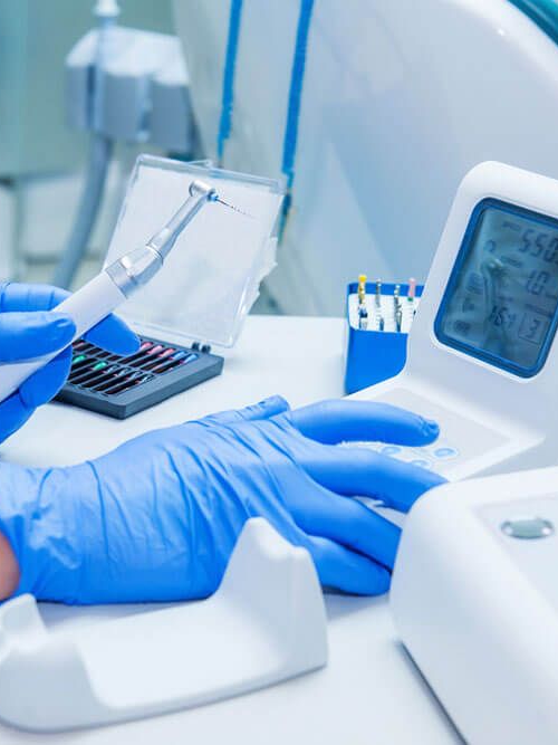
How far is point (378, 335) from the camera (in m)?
0.90
